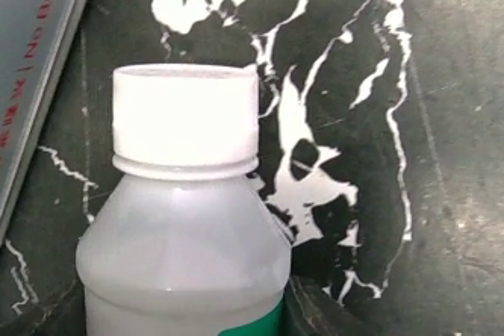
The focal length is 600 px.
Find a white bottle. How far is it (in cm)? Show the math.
Location: (185, 256)
Endpoints: (87, 303), (280, 303)
Size in pixels = 280 - 87 = 193 px
Physical size ≈ 3.9 cm
Depth = focal length · physical size / size in pixels = 600 · 3.9 / 193 = 12.1 cm
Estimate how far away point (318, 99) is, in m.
0.135
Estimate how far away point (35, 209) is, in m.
0.161
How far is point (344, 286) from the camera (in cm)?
14.9
